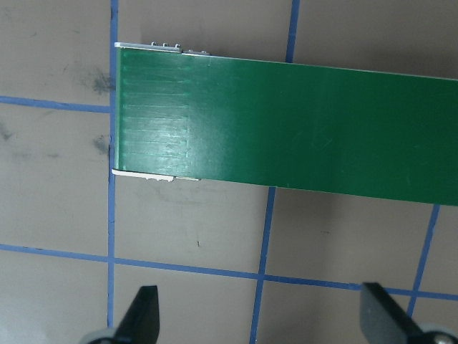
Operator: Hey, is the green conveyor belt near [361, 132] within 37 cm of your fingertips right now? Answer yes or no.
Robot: yes
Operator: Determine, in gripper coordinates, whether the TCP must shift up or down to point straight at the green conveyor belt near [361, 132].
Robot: up
